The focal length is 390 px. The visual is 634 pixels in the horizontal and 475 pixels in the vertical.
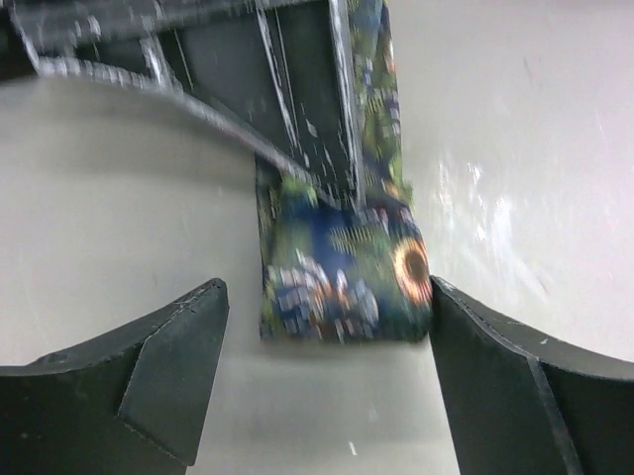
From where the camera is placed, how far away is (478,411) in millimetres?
95

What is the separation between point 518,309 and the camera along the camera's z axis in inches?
6.93

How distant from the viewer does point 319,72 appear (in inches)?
5.15

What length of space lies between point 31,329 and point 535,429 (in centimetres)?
19.0

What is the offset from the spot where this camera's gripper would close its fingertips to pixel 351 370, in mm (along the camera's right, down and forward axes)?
(12, 39, 20)

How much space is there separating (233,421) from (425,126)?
160 mm

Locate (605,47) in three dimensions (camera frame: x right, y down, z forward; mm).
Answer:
(145, -98, 196)

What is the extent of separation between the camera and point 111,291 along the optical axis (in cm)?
16.9

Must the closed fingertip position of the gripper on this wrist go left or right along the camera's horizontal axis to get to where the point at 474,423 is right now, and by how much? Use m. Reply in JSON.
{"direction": "right", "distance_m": 0.038}

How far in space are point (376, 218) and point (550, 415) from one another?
0.088m

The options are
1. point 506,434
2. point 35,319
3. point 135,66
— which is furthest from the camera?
point 35,319

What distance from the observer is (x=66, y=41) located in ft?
0.396

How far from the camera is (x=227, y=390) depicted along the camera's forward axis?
0.166 metres

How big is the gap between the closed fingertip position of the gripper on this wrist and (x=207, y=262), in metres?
0.058

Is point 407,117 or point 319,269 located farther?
point 407,117

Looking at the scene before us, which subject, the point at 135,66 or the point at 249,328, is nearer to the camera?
the point at 135,66

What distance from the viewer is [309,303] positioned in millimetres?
131

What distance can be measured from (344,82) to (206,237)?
0.090 m

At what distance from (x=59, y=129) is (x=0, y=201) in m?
0.041

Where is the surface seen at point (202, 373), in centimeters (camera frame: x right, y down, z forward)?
(-3.7, 4.2, 11.9)

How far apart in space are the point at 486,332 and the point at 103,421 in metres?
0.082

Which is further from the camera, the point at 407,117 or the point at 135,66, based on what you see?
the point at 407,117

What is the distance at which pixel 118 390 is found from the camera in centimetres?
7.3

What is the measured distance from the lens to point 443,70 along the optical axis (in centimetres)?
19.0

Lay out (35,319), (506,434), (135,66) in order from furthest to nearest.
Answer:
1. (35,319)
2. (135,66)
3. (506,434)

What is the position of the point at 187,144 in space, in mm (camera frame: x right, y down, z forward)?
(-62, -43, 179)

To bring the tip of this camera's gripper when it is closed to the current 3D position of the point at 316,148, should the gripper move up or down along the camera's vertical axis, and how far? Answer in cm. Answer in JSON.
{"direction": "up", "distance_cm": 5.2}
